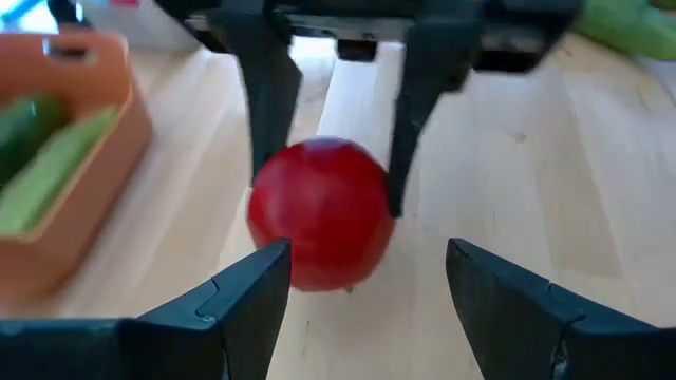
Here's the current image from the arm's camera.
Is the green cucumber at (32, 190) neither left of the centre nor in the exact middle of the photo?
no

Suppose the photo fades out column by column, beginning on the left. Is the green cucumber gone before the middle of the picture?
yes

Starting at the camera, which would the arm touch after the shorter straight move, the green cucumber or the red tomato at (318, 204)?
the red tomato

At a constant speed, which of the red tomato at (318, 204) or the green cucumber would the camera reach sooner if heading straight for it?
the red tomato

